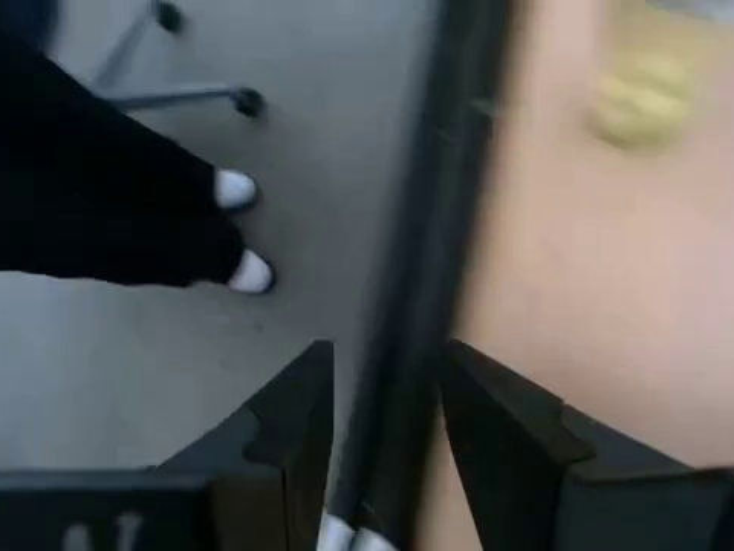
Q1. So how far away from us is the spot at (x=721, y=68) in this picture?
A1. 12.6 centimetres.

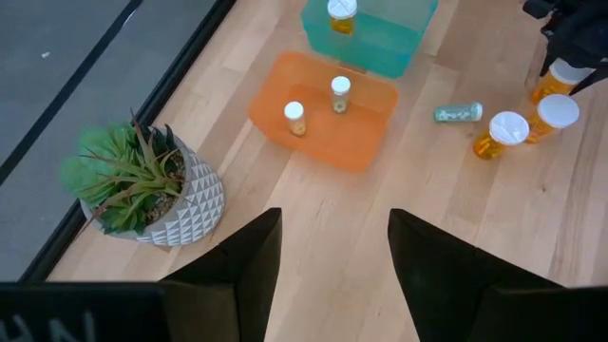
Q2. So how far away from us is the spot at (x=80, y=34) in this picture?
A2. 174.1 centimetres.

